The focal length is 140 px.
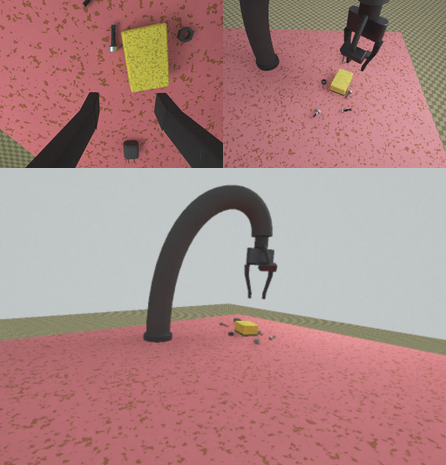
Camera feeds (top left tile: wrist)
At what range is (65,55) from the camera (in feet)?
0.76

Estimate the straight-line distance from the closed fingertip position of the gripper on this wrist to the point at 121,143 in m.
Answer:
0.22

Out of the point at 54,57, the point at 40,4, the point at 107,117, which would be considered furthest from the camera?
the point at 107,117

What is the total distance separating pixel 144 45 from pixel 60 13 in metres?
0.13

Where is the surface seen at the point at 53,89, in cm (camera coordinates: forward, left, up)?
(25.6, 10.4, -1.0)

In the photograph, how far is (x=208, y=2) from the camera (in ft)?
0.66

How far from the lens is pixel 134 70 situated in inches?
7.87

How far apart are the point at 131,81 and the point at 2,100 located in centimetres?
24.3

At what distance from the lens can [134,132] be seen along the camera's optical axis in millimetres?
293

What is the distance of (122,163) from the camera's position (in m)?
0.33

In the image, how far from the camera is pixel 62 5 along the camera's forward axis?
0.670ft

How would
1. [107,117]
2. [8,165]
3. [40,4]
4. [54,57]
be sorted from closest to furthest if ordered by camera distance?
[40,4], [54,57], [107,117], [8,165]

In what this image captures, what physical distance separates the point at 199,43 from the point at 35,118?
0.32m

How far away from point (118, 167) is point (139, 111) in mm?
160

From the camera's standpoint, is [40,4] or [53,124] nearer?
[40,4]

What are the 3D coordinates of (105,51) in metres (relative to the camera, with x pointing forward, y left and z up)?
(0.229, 0.009, 0.053)

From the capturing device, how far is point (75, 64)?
0.24 meters

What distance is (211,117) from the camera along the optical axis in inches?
10.93

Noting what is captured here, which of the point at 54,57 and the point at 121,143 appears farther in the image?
the point at 121,143

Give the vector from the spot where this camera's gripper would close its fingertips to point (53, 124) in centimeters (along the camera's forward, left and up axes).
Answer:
(16.9, 13.0, -6.6)

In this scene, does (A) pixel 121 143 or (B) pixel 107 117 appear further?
(A) pixel 121 143

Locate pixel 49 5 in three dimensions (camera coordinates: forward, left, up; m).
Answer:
(0.204, 0.089, 0.112)

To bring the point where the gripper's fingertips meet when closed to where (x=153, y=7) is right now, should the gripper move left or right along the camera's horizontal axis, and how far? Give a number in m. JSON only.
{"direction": "right", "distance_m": 0.048}

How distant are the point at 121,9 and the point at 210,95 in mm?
217

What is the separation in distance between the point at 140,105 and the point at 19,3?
250mm

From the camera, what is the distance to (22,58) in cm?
23.5

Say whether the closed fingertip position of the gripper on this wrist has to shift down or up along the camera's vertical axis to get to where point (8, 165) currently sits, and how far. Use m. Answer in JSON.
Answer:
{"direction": "down", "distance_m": 0.713}
